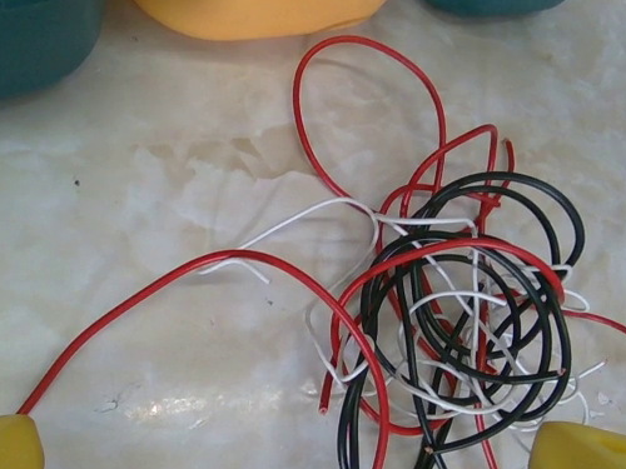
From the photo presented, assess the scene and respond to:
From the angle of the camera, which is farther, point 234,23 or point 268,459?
point 234,23

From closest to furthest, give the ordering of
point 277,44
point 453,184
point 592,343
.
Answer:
point 453,184, point 277,44, point 592,343

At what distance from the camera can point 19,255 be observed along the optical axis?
0.166 m

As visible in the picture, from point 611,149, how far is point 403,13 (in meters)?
0.166

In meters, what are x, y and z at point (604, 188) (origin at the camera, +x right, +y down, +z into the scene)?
(0.182, -0.029, 0.321)

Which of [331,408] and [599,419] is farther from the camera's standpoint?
[599,419]

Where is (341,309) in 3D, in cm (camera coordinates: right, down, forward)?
(1.0, 2.8, 18.0)

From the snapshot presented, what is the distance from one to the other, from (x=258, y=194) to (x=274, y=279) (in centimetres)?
3.8

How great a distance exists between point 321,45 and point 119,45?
0.311ft

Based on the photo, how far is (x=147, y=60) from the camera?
0.700ft

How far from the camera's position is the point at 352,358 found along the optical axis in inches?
8.15

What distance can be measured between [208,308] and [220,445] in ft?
0.168

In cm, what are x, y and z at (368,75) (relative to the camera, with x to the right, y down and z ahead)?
(2.9, -8.3, 26.6)

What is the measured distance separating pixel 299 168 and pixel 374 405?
0.360 feet

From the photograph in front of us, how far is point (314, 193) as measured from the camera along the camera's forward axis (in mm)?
228

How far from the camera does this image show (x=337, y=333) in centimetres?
20.3

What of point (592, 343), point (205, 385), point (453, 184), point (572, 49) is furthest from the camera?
point (572, 49)

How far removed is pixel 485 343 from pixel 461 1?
7.68 inches

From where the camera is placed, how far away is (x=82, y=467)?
5.99 inches

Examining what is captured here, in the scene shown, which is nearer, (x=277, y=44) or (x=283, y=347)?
(x=283, y=347)

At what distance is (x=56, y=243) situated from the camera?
0.173 meters

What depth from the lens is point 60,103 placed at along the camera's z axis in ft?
0.626

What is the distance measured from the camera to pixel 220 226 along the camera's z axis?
0.202 metres
